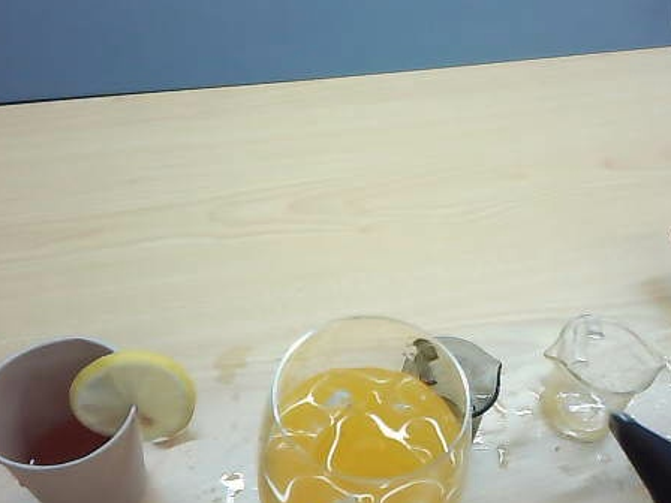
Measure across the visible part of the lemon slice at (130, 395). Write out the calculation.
Physical size ≈ 5.7 cm
Endpoints: (71, 395), (193, 395)
Apparent size = 193 - 71 = 122 px
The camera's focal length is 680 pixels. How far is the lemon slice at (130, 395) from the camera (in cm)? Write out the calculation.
Distance = focal length × physical size / apparent size = 680 × 5.7 / 122 = 31.8 cm
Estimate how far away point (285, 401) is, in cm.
25.3
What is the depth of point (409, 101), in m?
0.70
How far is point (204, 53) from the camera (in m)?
1.79
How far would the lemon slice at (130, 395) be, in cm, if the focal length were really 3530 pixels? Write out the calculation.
Distance = focal length × physical size / apparent size = 3530 × 5.7 / 122 = 164.9 cm
